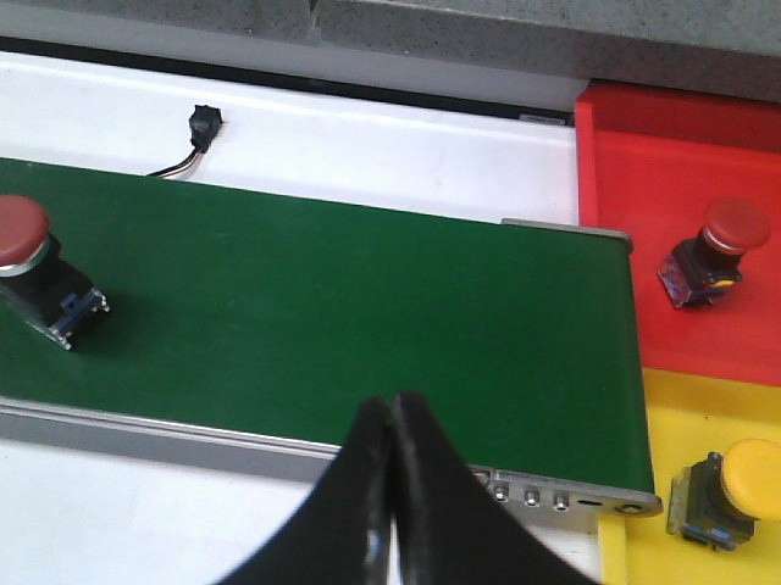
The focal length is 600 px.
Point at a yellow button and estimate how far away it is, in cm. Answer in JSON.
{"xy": [752, 460], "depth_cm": 28.2}
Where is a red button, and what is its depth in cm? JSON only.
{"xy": [22, 216], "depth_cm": 25.7}
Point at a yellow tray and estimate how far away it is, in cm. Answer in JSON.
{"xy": [698, 414], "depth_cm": 36.0}
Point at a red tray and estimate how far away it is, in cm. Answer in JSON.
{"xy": [663, 152], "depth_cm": 48.5}
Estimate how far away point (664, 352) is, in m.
0.35
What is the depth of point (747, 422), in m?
0.36
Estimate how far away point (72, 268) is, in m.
0.29
